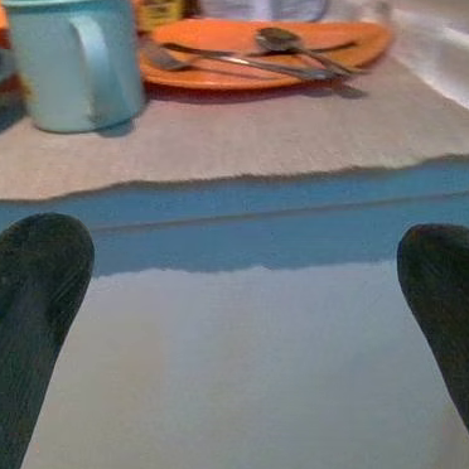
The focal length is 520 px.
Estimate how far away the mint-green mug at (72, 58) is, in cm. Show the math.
Actual span ≈ 7.1 cm
Edges: (18, 65), (137, 50)
Apparent span = √((137 - 18)² + (65 - 50)²) = 120 px
Distance from the camera = focal length × actual span / apparent span = 520 × 7.1 / 120 = 30.8 cm
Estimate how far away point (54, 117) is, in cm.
30.8
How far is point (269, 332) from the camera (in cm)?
34.3
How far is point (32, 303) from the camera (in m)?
0.075
